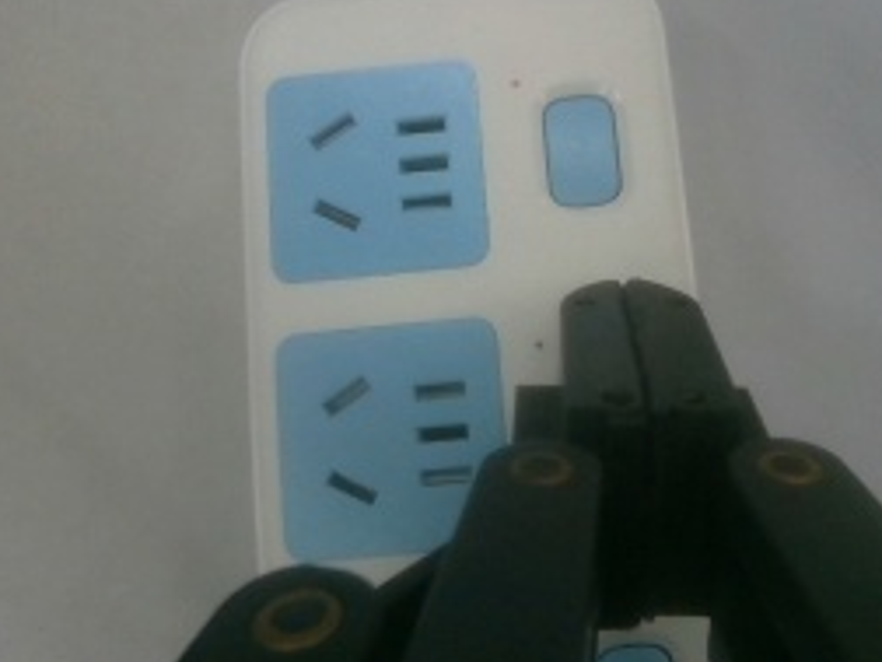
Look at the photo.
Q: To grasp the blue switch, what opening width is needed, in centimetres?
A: 1.1 cm
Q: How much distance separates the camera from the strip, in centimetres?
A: 12.0 cm
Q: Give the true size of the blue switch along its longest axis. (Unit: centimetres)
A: 1.8 cm
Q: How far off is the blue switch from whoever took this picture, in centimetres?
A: 12.0 cm
